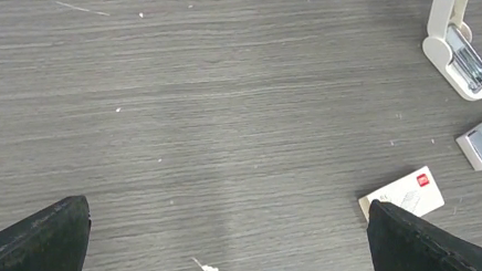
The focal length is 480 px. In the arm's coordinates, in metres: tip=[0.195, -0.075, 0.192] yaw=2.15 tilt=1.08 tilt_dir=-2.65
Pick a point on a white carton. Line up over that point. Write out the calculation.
White carton: at (412, 191)
Spot straight below the gripper: (184, 228)
Gap right in the image ≈ 0.161 m
Gap up in the image ≈ 0.026 m
Image right, in the arm's axes = (cos(yaw), sin(yaw)) = (cos(2.15), sin(2.15)) = (-0.547, 0.837)
Image up, in the arm's axes = (-sin(yaw), cos(yaw)) = (-0.837, -0.547)
Move = gap right * image right + gap up * image up = 0.161 * (-0.547, 0.837) + 0.026 * (-0.837, -0.547) = (-0.110, 0.121) m
Target = tip + move = (0.195, -0.075) + (-0.110, 0.121) = (0.085, 0.046) m
Length of the move = sqrt((-0.110)^2 + 0.121^2) = 0.164 m
Lined up to begin with (within 0.02 m)? 0.164 >= 0.02, so no
